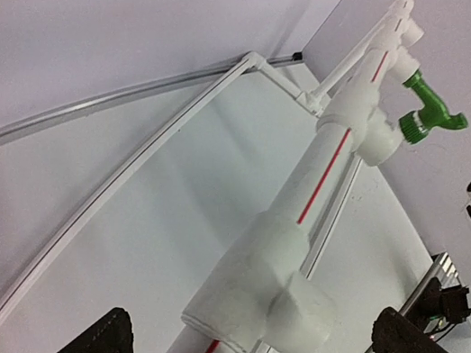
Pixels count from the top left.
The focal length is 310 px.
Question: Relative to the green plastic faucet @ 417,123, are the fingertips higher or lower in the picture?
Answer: lower

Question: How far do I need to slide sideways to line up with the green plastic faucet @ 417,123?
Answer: right by 19.3 cm

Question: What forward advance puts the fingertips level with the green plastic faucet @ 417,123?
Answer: 26.3 cm

